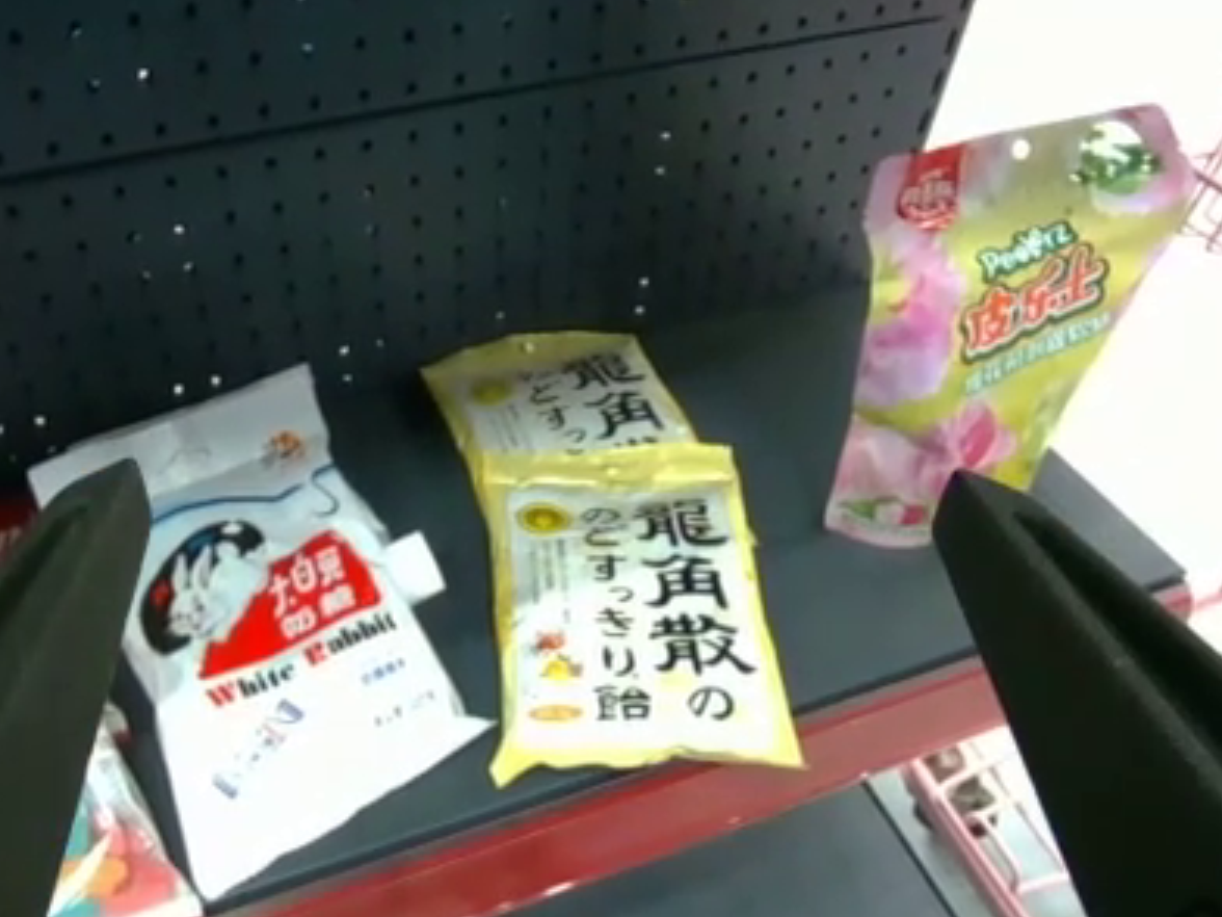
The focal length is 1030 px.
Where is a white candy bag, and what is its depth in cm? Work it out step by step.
Position in the image: (297, 684)
Endpoints: (139, 675), (384, 552)
Apparent size = sqrt((384 - 139)**2 + (675 - 552)**2) = 274 px
Actual size ~ 11.9 cm
Depth = focal length * actual size / apparent size = 1030 * 11.9 / 274 = 44.7 cm
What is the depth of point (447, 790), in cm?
42.7
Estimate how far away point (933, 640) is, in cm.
49.2
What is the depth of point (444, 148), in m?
0.515
